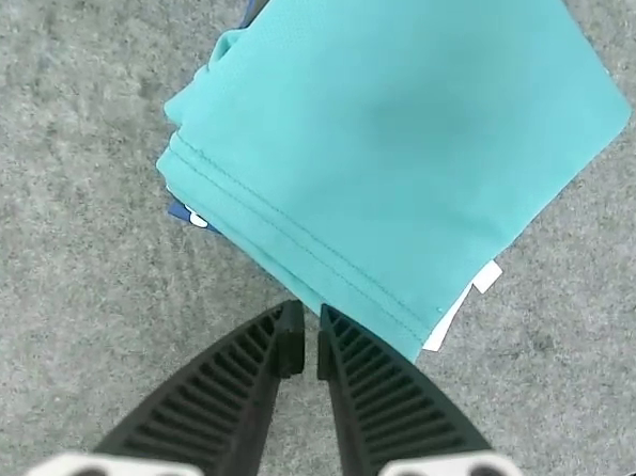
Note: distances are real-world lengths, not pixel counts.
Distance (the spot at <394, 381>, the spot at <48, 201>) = 22.7 cm
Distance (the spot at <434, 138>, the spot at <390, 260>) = 5.4 cm
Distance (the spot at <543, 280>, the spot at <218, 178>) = 20.9 cm
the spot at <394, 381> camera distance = 10.2 cm
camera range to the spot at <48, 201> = 25.9 cm
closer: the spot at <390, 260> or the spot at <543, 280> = The spot at <390, 260>
